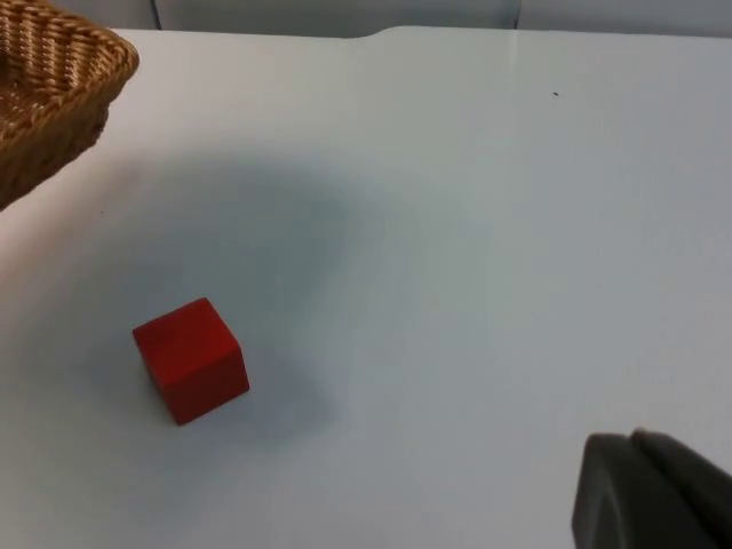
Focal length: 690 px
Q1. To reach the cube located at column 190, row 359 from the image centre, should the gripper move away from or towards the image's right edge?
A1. away from

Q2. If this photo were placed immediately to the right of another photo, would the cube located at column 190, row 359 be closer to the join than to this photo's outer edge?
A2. yes

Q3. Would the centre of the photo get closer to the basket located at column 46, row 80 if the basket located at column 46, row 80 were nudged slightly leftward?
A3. no

